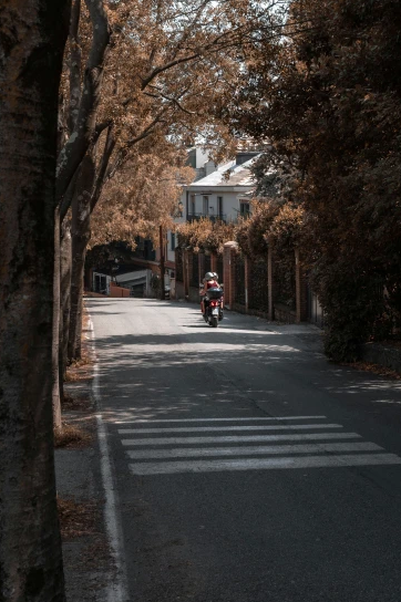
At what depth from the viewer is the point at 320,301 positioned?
23909 mm

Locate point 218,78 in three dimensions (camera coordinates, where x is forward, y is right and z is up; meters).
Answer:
(20.89, 0.39, 4.77)

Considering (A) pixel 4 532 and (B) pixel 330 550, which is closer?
(A) pixel 4 532

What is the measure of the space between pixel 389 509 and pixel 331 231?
12.9m

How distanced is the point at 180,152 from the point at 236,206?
4493 centimetres

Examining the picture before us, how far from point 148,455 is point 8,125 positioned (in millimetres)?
7326

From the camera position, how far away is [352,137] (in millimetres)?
16995

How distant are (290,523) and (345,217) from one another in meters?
12.3

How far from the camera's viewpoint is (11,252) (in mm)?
4139

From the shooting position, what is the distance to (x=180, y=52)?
2087 cm

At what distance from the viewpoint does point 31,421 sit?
4223 mm

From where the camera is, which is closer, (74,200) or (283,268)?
(74,200)

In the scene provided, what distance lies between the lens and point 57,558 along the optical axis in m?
4.37

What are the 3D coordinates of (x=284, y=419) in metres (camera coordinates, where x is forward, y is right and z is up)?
(13.31, 1.14, -1.63)

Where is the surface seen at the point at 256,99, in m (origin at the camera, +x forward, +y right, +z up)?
(17.80, 1.02, 3.69)

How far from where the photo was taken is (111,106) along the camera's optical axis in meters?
17.8

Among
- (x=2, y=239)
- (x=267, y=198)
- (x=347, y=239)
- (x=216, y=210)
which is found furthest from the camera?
(x=216, y=210)

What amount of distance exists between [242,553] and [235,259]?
4244 cm

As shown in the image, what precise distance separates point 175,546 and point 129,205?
39.6 meters

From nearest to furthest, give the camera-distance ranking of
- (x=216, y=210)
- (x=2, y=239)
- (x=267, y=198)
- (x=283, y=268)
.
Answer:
(x=2, y=239), (x=283, y=268), (x=267, y=198), (x=216, y=210)

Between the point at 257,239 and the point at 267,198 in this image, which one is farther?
the point at 267,198

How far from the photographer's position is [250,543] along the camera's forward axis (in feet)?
24.2

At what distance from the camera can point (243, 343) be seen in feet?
91.1
